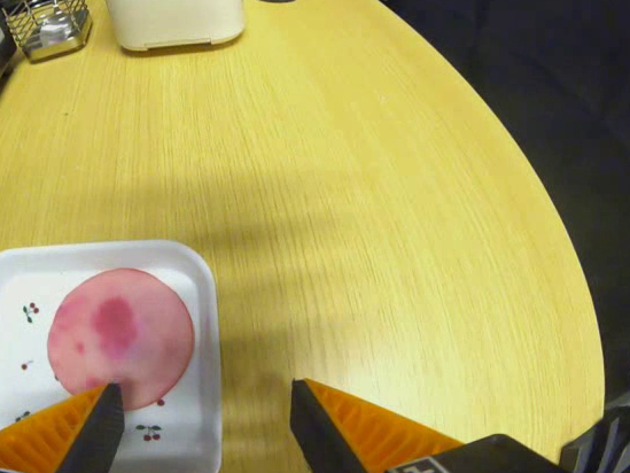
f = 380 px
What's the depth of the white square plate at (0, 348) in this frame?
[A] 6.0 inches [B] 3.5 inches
A
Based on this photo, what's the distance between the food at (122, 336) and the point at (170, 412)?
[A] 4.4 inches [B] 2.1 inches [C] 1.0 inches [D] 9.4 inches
B
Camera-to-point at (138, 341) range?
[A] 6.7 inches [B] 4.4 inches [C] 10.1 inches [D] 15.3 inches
A
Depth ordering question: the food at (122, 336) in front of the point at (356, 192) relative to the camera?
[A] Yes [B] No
A
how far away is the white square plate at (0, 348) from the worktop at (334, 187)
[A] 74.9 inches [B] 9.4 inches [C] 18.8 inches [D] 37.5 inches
B
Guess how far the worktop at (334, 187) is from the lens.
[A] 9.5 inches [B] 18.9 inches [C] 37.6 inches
A
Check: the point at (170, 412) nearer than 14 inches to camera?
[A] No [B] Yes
B
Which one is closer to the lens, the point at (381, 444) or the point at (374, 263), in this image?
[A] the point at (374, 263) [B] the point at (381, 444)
B
